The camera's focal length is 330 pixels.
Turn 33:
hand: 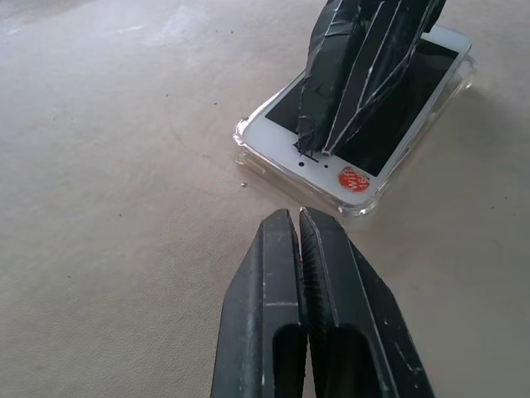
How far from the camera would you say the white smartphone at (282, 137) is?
12.6 cm.
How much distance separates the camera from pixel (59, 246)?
10.7 cm.
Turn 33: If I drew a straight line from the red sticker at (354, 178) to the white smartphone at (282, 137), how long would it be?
3.2 cm.
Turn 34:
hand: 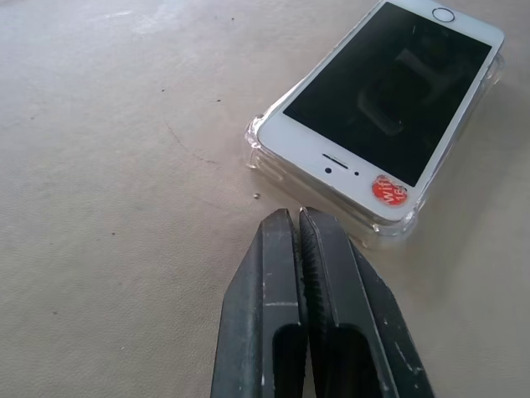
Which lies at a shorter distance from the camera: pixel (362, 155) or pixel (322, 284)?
Pixel (322, 284).
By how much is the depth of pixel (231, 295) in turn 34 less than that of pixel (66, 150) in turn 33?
6.1 cm.
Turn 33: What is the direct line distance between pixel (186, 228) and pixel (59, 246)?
4.2 cm.
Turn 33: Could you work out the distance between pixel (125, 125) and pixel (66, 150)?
2.5 cm.
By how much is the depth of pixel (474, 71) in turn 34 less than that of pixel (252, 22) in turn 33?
6.2 cm.
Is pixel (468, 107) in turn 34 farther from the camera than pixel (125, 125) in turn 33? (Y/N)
N.
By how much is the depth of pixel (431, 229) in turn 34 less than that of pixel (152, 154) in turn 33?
2.6 cm.
